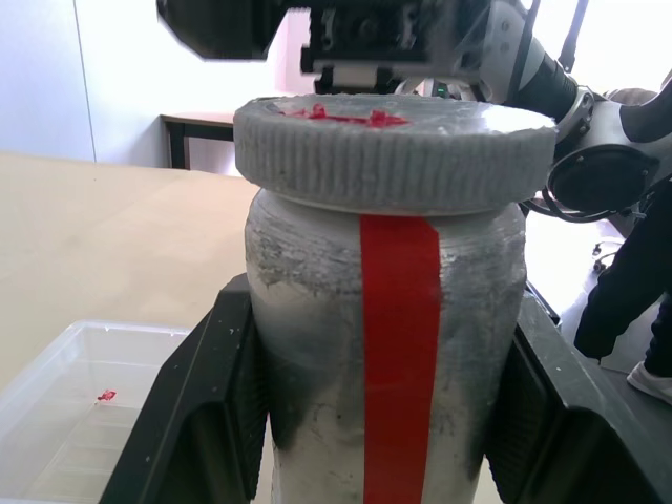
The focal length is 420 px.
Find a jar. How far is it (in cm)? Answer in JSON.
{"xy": [389, 348], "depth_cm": 5.7}
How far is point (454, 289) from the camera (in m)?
0.06
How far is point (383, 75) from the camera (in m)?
0.18
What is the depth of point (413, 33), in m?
0.16
